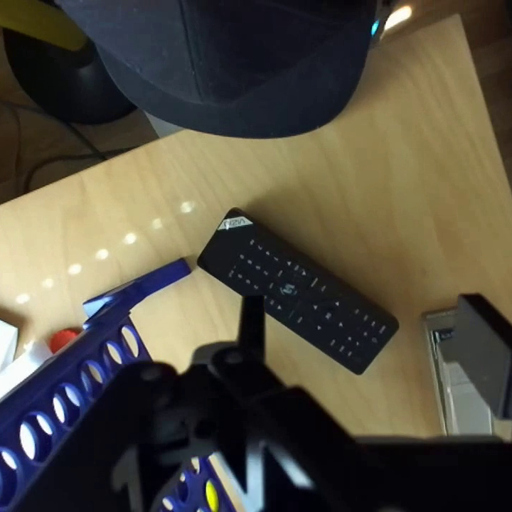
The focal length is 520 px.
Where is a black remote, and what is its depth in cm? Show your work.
Position in the image: (253, 262)
Endpoints: (214, 233), (380, 349)
Apparent size = √((380 - 214)² + (349 - 233)²) = 203 px
Physical size ≈ 15.6 cm
Depth = focal length · physical size / apparent size = 520 · 15.6 / 203 = 40.0 cm
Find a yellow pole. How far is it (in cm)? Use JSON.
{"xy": [60, 34], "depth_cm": 98.1}
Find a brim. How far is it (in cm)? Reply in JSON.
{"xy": [301, 98], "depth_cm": 35.5}
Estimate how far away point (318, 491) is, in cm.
7.5
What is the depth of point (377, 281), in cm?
42.0
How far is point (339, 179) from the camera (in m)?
0.41
